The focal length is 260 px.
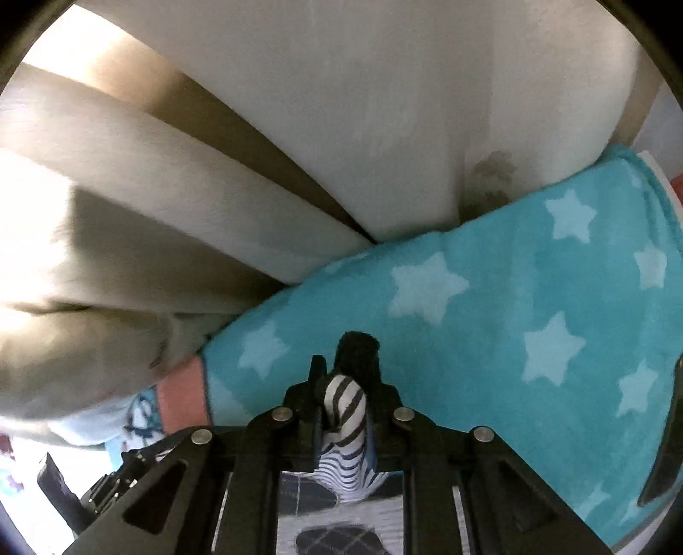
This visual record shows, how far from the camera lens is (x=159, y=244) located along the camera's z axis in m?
0.152

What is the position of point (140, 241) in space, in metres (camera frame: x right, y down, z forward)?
(-0.136, -0.036, 0.141)

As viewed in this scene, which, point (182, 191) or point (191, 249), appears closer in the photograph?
point (182, 191)

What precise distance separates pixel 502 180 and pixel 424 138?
0.358 feet

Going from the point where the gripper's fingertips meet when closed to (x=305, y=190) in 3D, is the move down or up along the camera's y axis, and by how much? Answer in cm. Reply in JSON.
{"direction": "up", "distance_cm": 10.1}

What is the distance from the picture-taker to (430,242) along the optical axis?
0.613 feet

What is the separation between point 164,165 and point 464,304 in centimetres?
19.8

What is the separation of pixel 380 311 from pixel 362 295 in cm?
1.9

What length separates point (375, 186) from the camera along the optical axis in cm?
16.2

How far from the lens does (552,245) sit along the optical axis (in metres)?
0.150

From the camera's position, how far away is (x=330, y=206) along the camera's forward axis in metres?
0.176

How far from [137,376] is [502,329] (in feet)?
1.117

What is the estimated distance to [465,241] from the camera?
17.7 cm

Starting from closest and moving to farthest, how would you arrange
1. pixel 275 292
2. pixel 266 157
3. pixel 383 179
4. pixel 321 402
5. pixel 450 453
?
1. pixel 450 453
2. pixel 321 402
3. pixel 266 157
4. pixel 383 179
5. pixel 275 292

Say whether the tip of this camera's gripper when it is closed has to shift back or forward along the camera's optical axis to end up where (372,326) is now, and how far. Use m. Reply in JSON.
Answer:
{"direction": "forward", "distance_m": 0.062}

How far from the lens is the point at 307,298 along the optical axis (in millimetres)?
219

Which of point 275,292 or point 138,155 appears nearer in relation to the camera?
point 138,155

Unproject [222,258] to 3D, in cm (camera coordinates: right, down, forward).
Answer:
(-9.9, -3.0, 20.9)

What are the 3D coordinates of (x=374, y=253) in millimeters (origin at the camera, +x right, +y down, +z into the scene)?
(29, -32, 206)

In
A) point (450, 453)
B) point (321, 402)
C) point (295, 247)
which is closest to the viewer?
point (450, 453)

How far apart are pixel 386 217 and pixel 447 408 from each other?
148 millimetres

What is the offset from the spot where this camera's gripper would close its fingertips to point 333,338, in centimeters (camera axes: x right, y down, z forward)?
(-0.4, -0.2, 7.2)

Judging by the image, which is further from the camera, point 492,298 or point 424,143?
point 492,298

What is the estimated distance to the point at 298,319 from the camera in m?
0.218

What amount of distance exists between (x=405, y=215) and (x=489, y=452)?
174 mm

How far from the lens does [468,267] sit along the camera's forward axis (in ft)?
0.567

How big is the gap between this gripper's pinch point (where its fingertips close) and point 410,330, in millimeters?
73
